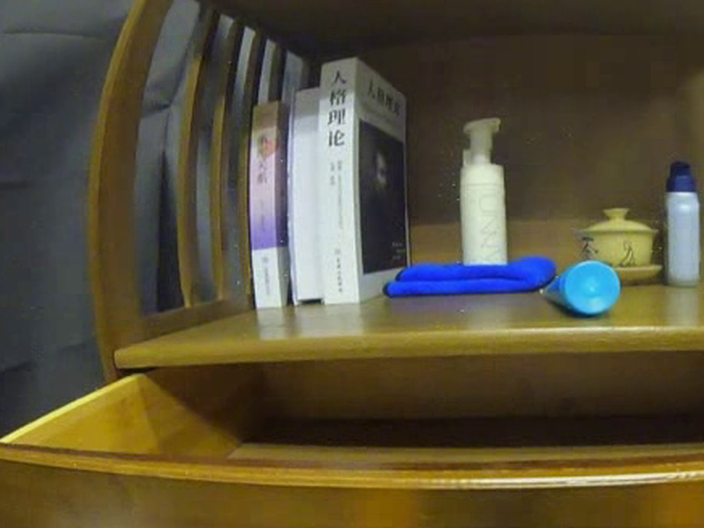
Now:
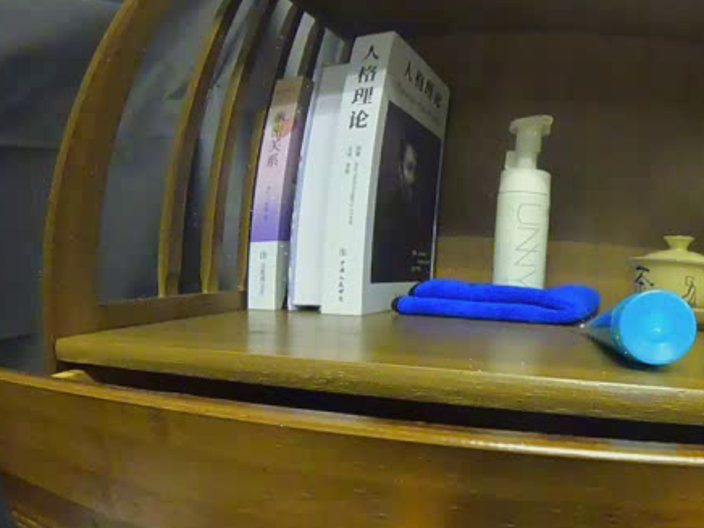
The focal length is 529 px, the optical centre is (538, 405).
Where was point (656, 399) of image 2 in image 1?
[596, 336]
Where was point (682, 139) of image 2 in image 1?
[612, 122]
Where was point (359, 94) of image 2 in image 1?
[333, 116]
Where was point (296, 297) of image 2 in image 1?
[300, 293]
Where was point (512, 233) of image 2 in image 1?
[476, 220]
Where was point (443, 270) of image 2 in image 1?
[419, 256]
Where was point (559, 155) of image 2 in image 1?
[509, 149]
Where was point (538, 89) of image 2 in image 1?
[484, 89]
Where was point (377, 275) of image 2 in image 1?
[367, 267]
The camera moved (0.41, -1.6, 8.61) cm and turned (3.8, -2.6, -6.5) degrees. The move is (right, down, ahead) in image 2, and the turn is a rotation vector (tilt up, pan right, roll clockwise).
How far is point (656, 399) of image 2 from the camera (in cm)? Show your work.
Match in image 1: (596, 336)
Lens distortion: too large to triangulate
Estimated depth ≈ 18.3 cm
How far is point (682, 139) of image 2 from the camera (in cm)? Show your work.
Match in image 1: (612, 122)
Lens distortion: too large to triangulate
Estimated depth ≈ 46.8 cm
